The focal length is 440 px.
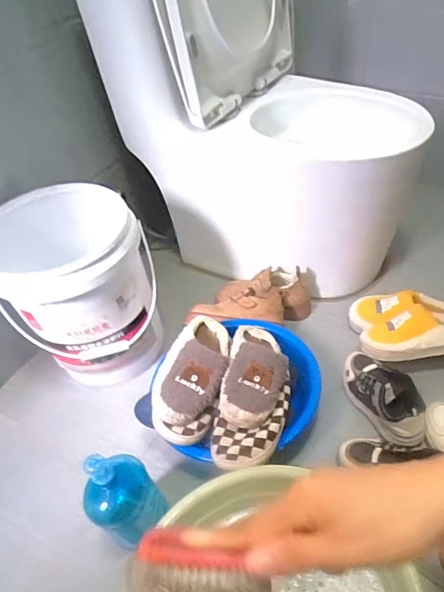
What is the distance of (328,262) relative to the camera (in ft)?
3.76

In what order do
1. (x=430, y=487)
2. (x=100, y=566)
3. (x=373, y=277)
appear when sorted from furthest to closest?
(x=373, y=277) > (x=100, y=566) > (x=430, y=487)

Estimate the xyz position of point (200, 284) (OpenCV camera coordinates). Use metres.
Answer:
(-0.054, -0.023, 1.221)

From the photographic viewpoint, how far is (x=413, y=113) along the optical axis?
97.0cm

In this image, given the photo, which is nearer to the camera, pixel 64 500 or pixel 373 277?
pixel 64 500

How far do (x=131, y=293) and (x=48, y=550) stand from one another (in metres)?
0.51

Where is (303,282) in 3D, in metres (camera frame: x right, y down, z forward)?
(0.198, -0.028, 1.045)

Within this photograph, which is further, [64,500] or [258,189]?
[258,189]

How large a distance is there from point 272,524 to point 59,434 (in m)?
0.83

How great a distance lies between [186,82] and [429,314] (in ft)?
2.20

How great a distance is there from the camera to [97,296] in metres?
0.85

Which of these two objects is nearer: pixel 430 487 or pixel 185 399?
pixel 430 487

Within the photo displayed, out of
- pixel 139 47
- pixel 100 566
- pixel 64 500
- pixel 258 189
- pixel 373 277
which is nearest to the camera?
pixel 100 566

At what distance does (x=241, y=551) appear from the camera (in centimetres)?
23.9

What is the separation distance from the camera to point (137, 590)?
0.23m

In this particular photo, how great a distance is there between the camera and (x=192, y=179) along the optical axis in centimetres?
107.8

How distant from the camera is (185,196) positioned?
111.5 centimetres

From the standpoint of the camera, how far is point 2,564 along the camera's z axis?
0.76 m

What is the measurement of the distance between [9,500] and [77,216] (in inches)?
23.01

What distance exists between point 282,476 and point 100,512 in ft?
0.93

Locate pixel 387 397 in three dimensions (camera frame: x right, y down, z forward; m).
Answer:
(0.327, 0.201, 0.808)

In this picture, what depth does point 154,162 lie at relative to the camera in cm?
109.5

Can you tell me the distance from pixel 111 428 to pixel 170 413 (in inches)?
10.18
